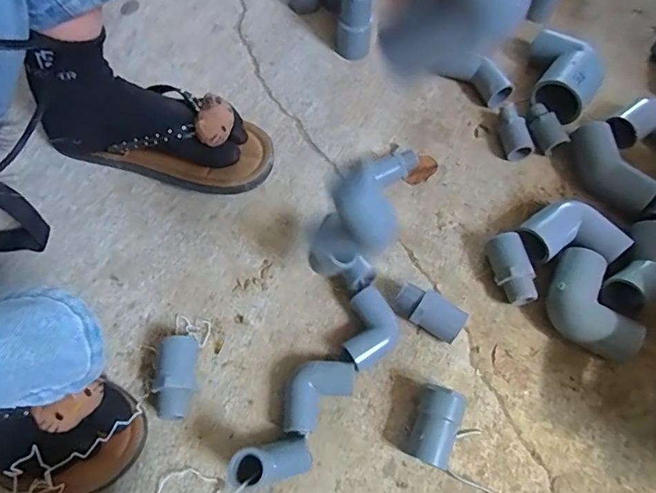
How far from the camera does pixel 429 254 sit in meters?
0.483

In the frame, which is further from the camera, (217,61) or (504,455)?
(217,61)

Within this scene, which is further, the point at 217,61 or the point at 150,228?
the point at 217,61

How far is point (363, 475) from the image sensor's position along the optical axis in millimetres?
394

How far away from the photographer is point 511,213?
504 millimetres

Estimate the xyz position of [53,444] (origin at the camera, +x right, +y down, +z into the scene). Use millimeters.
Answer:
(-208, 150, 368)

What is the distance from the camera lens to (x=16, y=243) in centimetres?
45.9

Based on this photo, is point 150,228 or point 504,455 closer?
point 504,455

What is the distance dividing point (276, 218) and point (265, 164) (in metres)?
0.057

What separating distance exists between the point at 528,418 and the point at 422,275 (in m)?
0.155

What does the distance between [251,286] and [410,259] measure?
0.157 metres

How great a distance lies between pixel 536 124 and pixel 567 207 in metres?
0.111

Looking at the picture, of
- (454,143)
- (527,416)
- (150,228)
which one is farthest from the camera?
(454,143)

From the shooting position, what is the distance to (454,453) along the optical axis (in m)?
0.404

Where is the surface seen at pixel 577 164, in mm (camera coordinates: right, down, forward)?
(266, -87, 518)

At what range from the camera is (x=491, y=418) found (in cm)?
41.6

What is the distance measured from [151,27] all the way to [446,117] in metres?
0.375

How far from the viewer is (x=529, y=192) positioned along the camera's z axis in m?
0.516

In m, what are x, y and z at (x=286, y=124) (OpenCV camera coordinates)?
(-0.046, -0.137, 0.545)

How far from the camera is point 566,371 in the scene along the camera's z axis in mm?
439

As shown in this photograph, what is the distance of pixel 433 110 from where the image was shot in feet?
1.838

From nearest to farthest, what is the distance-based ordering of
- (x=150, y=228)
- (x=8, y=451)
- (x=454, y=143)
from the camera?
(x=8, y=451) → (x=150, y=228) → (x=454, y=143)

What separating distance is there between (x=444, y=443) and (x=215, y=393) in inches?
7.64
